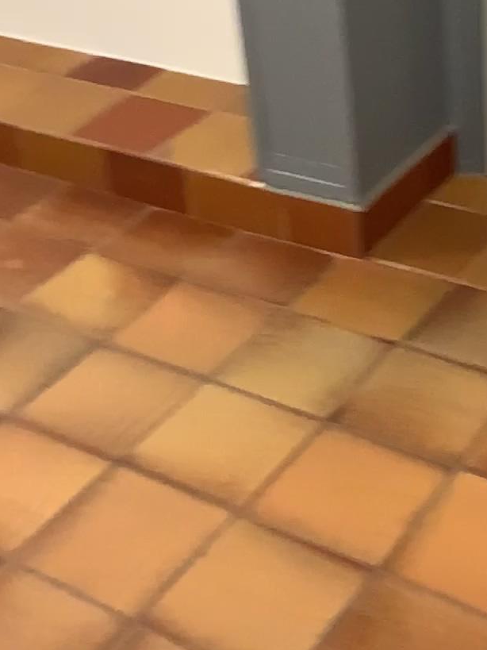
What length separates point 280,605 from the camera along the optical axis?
180 centimetres

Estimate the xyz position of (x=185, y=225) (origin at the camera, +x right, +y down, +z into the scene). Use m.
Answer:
(-0.12, -0.21, 2.71)

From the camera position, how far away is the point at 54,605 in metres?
1.85

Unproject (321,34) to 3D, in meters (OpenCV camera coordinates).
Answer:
(0.14, -0.53, 2.30)

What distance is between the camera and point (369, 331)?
7.63 ft

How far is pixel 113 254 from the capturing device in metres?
2.65

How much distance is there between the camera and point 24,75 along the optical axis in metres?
3.20

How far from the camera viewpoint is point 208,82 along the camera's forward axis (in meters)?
3.01

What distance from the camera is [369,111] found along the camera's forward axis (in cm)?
250

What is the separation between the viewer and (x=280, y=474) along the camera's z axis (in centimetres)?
203

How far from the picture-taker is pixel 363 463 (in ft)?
6.66
